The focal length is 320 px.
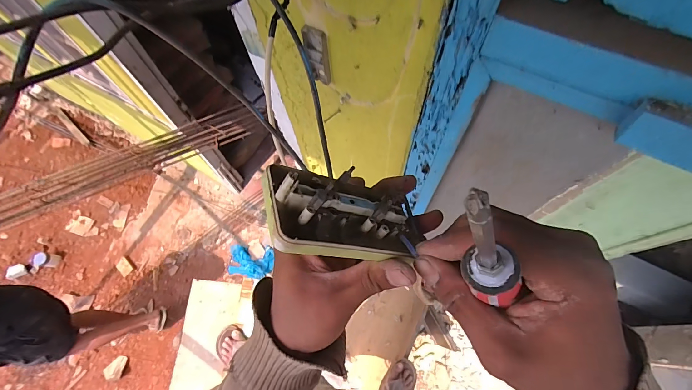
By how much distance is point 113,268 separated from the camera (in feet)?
7.32

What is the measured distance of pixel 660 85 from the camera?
0.37 m

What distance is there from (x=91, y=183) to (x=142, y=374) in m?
1.36

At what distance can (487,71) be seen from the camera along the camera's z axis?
1.533 ft

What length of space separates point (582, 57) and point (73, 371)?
2.88m

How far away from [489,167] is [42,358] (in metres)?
2.08

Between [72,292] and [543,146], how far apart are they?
9.188ft

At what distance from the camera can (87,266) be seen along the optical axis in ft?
7.40

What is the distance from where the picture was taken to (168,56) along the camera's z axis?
1663 mm

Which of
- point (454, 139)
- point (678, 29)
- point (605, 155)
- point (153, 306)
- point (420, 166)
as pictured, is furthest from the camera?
point (153, 306)

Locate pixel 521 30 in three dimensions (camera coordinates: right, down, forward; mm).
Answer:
(219, -205, 395)

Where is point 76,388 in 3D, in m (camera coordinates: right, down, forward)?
(-1.671, 1.201, 1.968)

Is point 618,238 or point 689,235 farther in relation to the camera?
point 618,238

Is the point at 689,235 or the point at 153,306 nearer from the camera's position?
the point at 689,235

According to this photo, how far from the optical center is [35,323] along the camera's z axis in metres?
1.29

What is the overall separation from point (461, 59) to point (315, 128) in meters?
0.48

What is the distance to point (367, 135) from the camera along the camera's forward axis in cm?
77.6

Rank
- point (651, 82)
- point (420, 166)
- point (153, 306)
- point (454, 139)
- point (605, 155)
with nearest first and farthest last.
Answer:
point (651, 82) < point (605, 155) < point (454, 139) < point (420, 166) < point (153, 306)

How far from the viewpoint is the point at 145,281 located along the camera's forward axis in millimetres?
2195

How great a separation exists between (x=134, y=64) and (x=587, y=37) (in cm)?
146.6

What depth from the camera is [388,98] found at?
2.053ft

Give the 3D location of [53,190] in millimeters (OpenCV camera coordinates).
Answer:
(-1025, -17, 1114)

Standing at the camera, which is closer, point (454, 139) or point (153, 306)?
point (454, 139)
